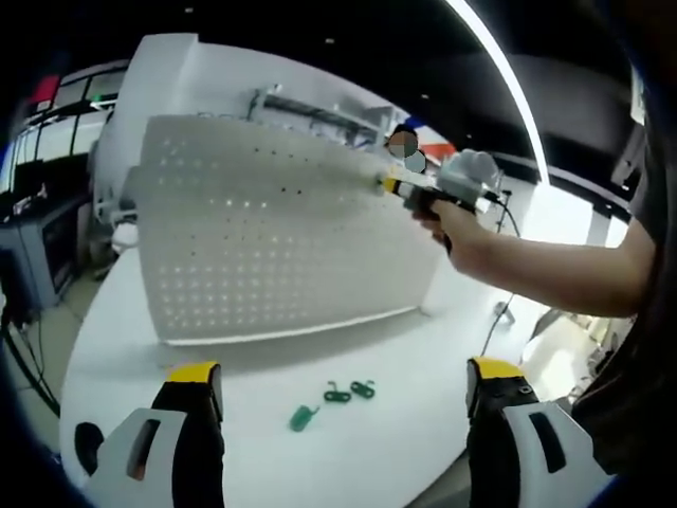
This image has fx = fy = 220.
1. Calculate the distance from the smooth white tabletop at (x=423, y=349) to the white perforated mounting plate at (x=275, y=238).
0.411 m
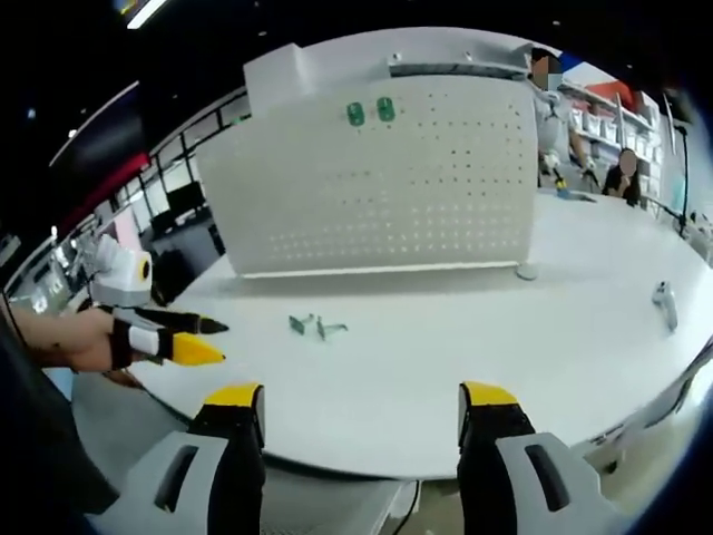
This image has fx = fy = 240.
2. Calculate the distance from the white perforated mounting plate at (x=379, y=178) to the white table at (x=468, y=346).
0.307 m
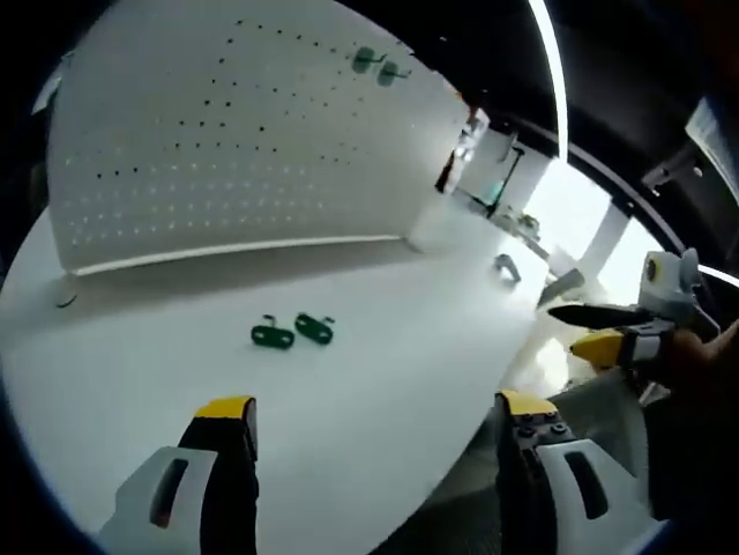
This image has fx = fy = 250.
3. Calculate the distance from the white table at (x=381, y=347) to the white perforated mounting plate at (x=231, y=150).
0.300 m
